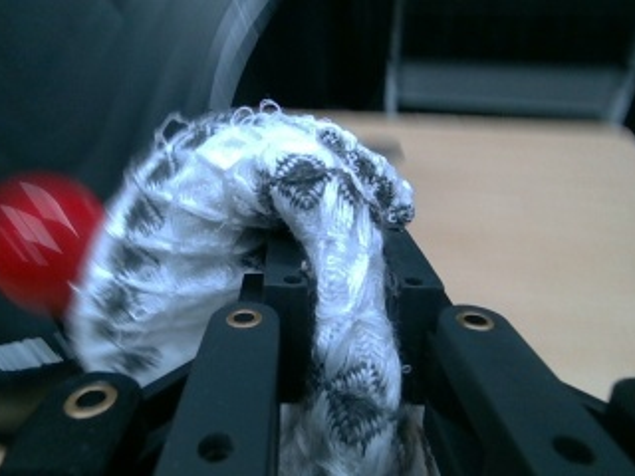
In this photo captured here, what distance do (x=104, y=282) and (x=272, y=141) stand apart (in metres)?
0.05

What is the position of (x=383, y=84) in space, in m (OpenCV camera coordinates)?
(0.241, -0.561, 1.584)

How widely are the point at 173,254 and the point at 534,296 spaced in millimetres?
249

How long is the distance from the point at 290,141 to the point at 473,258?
0.25 meters

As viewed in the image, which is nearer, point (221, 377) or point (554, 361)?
point (221, 377)

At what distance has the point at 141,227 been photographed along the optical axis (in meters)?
0.10

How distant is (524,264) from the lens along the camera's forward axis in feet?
0.99

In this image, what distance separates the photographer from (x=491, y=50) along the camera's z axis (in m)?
1.52

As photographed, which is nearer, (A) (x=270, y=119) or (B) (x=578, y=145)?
(A) (x=270, y=119)

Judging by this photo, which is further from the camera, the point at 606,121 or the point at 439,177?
the point at 606,121

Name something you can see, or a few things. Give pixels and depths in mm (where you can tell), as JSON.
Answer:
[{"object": "white patterned cloth", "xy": [199, 221], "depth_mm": 99}, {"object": "red ball", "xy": [34, 242]}]

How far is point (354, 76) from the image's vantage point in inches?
62.00

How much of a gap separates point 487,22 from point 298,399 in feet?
5.55

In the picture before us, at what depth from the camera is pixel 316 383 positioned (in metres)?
0.08

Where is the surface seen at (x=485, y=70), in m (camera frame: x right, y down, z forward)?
(0.574, -0.576, 1.501)

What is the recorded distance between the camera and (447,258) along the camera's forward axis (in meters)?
0.31

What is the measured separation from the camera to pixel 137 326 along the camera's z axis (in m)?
0.10

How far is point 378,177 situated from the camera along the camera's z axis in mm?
94
